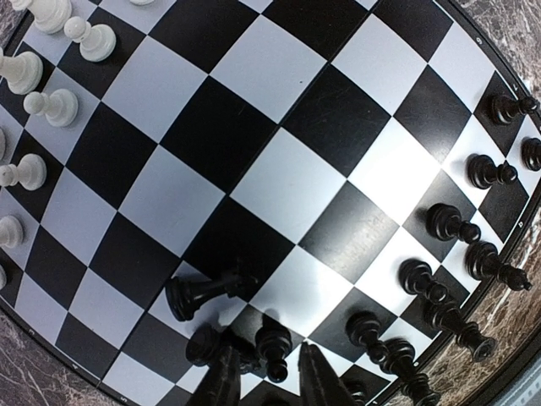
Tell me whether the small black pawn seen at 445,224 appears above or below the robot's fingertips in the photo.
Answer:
The small black pawn seen at 445,224 appears above the robot's fingertips in the photo.
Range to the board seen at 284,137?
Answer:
The scene depth at the board seen at 284,137 is 10.3 cm.
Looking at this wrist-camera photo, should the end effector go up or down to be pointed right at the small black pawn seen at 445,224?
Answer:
For the jaws to point directly at the small black pawn seen at 445,224, the camera frame direction is up.
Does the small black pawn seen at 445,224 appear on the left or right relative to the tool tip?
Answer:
With respect to the fingers, the small black pawn seen at 445,224 is located on the right.
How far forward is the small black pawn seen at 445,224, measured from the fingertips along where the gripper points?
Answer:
Along the gripper's pointing direction, the small black pawn seen at 445,224 lies ahead of the fingertips by 2.9 cm.
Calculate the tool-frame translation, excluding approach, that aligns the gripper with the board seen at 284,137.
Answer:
In gripper coordinates, pointing the fingers straight at the board seen at 284,137 calls for a shift of 0.5 cm right and 6.7 cm up.
